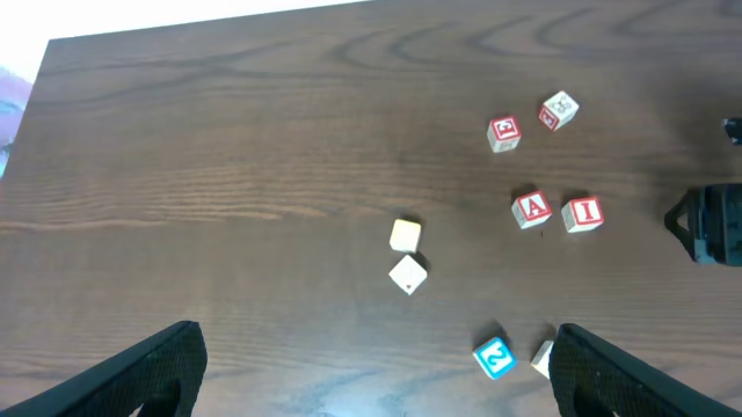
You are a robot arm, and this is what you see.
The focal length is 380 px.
If the red-bordered cube located at (503,132) were pushed sideways toward the image's nearest edge, would it go left or right?
right
If this photo were rotated 180 degrees, would the red-bordered cube located at (503,132) end up left of centre?
yes
